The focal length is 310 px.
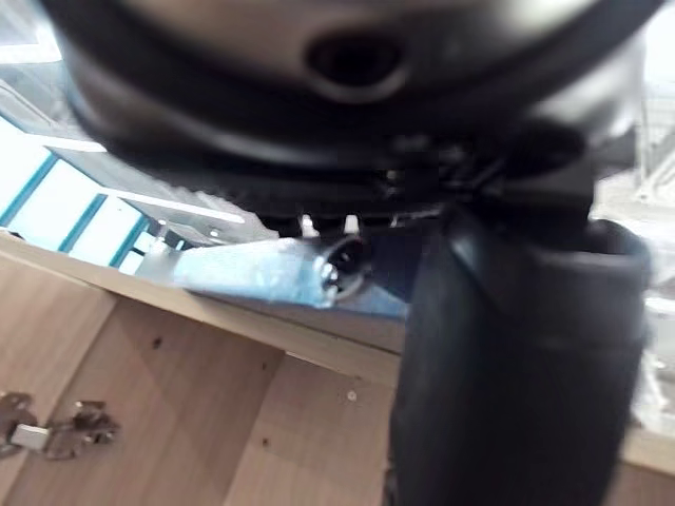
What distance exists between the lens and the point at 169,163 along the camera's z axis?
0.055 m

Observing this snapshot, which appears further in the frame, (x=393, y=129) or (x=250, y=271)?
(x=250, y=271)

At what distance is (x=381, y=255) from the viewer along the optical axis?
0.275 feet

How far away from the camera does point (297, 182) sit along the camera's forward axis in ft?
0.199

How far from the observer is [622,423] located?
4.8cm

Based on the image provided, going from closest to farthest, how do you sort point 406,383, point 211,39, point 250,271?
point 211,39 < point 406,383 < point 250,271

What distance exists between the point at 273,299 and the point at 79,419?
152 mm

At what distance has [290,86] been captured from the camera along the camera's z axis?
44 mm

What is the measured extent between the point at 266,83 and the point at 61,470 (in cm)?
21.9

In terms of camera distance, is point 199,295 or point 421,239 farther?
point 199,295

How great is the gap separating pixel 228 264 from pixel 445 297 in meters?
0.108

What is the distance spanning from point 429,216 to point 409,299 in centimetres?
2.0

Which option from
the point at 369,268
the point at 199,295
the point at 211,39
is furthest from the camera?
the point at 199,295

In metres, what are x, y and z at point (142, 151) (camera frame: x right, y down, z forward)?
(-0.034, -0.021, 0.052)

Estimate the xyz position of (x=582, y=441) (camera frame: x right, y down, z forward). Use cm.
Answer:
(3.5, 2.5, 4.7)

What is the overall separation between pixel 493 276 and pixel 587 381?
20 mm

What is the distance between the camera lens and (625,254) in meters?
0.048

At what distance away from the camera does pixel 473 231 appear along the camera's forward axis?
52 mm

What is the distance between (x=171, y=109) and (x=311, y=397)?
409 mm

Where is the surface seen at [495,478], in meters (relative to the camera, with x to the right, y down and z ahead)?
(0.022, 0.031, 0.048)

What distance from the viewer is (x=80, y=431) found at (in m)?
0.170

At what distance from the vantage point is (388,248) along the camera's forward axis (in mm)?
82
